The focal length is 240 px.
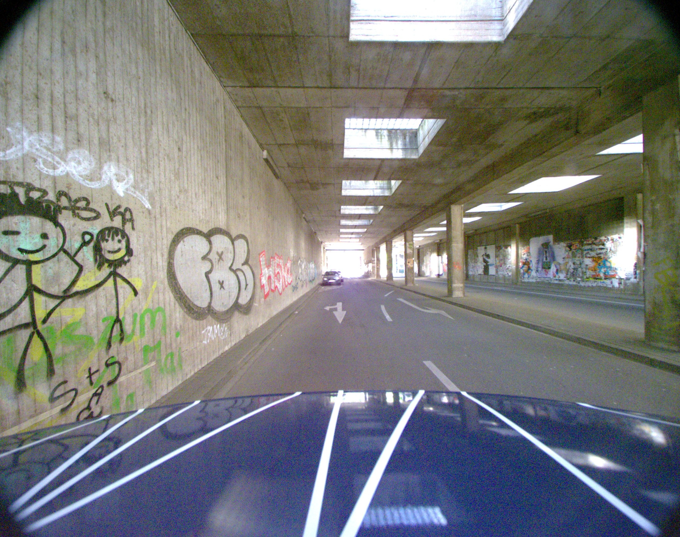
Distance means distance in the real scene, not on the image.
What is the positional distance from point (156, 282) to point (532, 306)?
1167 centimetres

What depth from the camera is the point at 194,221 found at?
3.55 metres

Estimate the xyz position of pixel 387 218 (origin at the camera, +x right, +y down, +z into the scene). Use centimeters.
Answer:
(301, -346, 1558)

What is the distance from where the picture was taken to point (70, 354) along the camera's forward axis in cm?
189

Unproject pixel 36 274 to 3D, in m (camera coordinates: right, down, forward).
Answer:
(-2.14, 0.02, 1.68)

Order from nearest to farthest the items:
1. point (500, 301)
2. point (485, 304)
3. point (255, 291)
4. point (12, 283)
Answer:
1. point (12, 283)
2. point (255, 291)
3. point (485, 304)
4. point (500, 301)

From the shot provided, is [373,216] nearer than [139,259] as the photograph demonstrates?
No

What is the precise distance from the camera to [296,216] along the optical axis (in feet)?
40.4

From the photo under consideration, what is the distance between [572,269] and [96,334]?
63.3ft

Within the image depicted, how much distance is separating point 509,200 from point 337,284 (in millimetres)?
15866

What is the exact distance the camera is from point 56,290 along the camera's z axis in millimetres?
1809

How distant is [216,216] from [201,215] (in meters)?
0.51

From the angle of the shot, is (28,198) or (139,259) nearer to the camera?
(28,198)

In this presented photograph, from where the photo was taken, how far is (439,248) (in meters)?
31.8

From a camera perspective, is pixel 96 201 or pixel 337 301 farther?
pixel 337 301

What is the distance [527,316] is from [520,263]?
13.5 m

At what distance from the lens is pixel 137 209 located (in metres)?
2.56

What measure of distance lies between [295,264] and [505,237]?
56.8 feet

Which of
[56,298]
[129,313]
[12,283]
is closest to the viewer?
[12,283]

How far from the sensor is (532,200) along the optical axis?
1225cm

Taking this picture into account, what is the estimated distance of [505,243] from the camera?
1919 centimetres

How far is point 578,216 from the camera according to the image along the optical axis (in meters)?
13.3

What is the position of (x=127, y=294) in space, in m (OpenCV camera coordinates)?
(-2.15, 0.24, 2.40)
